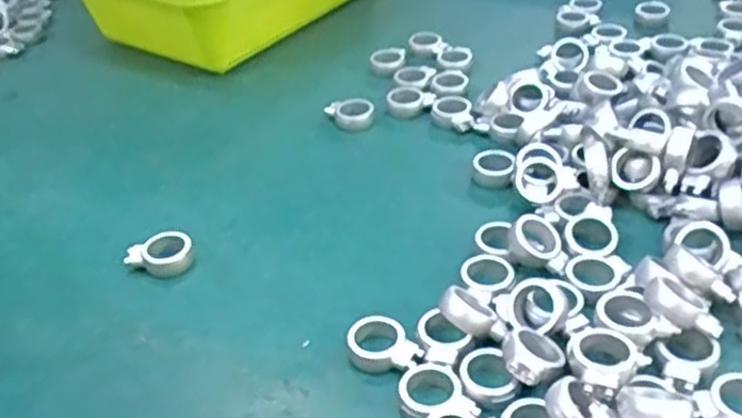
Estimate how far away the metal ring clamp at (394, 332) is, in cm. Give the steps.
Opposite edges: (348, 351), (424, 351)
True span ≈ 3.3 cm
Apparent span = 424 - 348 = 76 px
Focal length ≈ 770 px
Depth = focal length * true span / apparent span = 770 * 3.3 / 76 = 33.4 cm
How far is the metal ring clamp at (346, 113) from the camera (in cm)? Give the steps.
Opposite edges: (323, 110), (375, 110)
True span ≈ 3.4 cm
Apparent span = 375 - 323 = 52 px
Depth = focal length * true span / apparent span = 770 * 3.4 / 52 = 50.3 cm
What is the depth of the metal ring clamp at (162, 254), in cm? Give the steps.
Opposite edges: (123, 259), (194, 259)
True span ≈ 3.7 cm
Apparent span = 194 - 123 = 71 px
Depth = focal length * true span / apparent span = 770 * 3.7 / 71 = 40.1 cm
